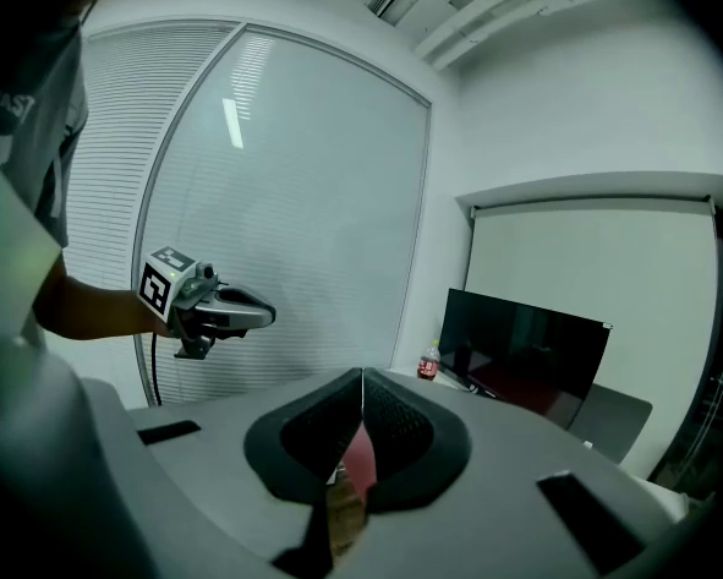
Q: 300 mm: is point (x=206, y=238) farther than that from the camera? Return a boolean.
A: true
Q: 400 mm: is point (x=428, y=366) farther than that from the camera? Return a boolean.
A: true
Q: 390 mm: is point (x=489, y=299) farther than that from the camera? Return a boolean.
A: true
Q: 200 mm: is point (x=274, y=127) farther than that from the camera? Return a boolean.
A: true
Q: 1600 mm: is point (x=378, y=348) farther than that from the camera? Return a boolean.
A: false
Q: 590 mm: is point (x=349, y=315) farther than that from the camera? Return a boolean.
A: true
